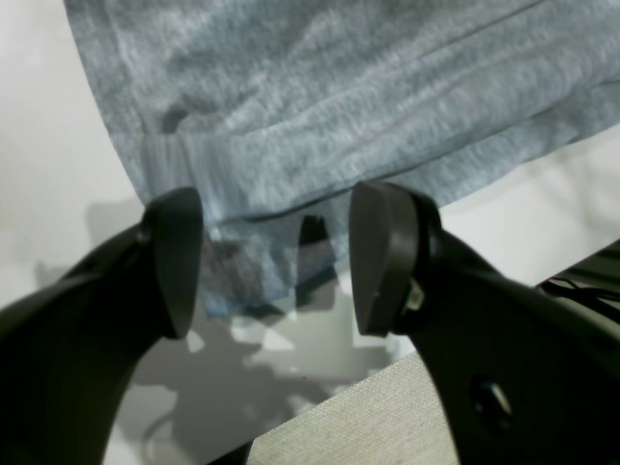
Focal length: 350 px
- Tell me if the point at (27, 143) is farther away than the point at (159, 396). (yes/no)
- No.
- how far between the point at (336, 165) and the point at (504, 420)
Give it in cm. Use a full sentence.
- The point at (336, 165) and the point at (504, 420) are 13.7 cm apart.
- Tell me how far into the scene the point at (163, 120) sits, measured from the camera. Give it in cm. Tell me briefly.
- The camera depth at the point at (163, 120) is 17.2 cm.
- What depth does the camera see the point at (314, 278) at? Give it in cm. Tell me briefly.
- The point at (314, 278) sits 19.5 cm from the camera.
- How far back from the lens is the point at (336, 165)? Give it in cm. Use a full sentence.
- The point at (336, 165) lies at roughly 18.3 cm from the camera.
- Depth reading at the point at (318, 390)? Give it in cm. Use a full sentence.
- Seen from the camera, the point at (318, 390) lies at a depth of 20.6 cm.
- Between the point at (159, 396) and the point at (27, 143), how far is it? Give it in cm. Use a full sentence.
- The point at (27, 143) and the point at (159, 396) are 15.4 cm apart.
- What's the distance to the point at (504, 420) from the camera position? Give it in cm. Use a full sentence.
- The point at (504, 420) lies at roughly 6.7 cm from the camera.
